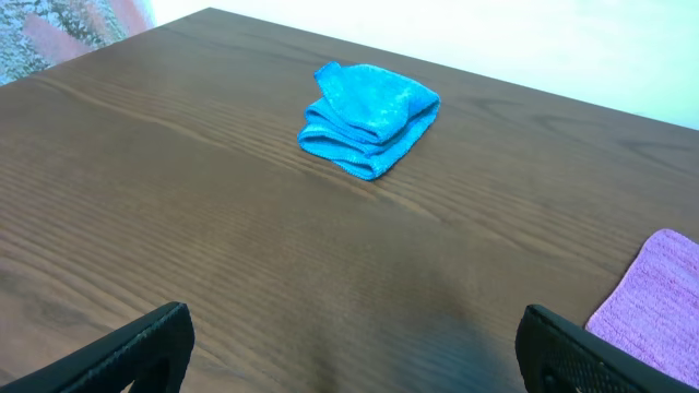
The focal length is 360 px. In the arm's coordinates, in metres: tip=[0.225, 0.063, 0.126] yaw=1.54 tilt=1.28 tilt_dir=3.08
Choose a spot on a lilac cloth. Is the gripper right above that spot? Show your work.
Lilac cloth: at (644, 321)
Where the gripper would land: below the picture
Error right in the picture ≈ 0.238 m
Error up in the picture ≈ 0.085 m
Picture right, in the arm's axes = (cos(yaw), sin(yaw)) = (cos(1.54), sin(1.54)) = (0.031, 1.000)
Picture up, in the arm's axes = (-sin(yaw), cos(yaw)) = (-1.000, 0.031)
Move = error right × picture right + error up × picture up = 0.238 × (0.031, 1.000) + 0.085 × (-1.000, 0.031) = (-0.078, 0.241) m
New position = tip + move = (0.225, 0.063) + (-0.078, 0.241) = (0.147, 0.304) m
Length of the move = √((-0.078)² + 0.241²) = 0.253 m
Lined up (within 0.02 m)? 0.253 ≥ 0.02, so no
